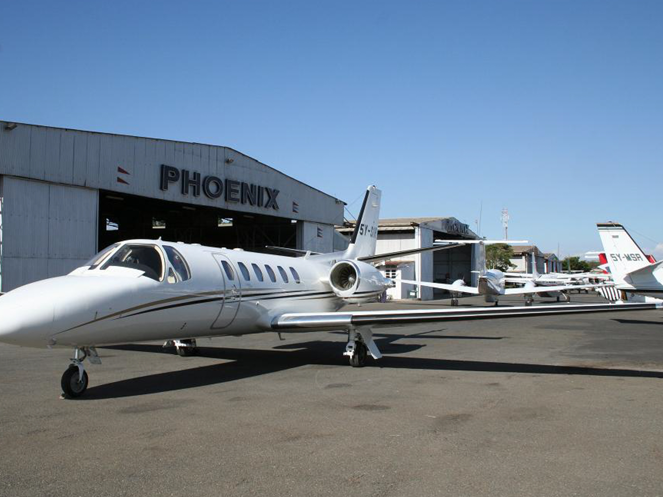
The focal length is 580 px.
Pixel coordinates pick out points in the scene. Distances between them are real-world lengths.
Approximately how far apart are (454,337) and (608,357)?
17.7ft

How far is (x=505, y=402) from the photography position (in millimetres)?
8245

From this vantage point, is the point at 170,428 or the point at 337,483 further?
the point at 170,428

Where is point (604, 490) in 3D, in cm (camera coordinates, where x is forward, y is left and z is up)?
(470, -216, -192)

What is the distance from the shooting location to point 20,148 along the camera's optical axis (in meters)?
19.3

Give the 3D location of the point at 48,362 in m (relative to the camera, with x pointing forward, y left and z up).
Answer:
(11.96, 5.86, -2.37)

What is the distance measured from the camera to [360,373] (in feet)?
36.5

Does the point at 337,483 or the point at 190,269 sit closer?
the point at 337,483

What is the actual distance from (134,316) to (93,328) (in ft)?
2.42

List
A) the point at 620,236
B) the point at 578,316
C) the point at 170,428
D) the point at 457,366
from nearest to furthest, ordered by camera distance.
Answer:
the point at 170,428
the point at 457,366
the point at 620,236
the point at 578,316

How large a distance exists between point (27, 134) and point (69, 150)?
167 cm

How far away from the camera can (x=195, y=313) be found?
10.1 m

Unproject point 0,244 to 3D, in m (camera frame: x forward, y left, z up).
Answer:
(18.98, 10.94, 0.14)

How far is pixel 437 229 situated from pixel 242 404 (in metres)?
47.7

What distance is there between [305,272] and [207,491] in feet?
33.2

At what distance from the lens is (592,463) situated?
544cm

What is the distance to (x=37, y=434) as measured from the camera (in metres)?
6.30

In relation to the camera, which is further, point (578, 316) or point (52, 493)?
point (578, 316)

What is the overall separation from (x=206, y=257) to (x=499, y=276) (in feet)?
105

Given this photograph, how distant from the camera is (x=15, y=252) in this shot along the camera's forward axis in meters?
19.2

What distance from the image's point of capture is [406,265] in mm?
52810

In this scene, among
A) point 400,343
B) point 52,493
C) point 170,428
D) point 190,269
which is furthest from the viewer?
point 400,343

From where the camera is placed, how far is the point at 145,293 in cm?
900
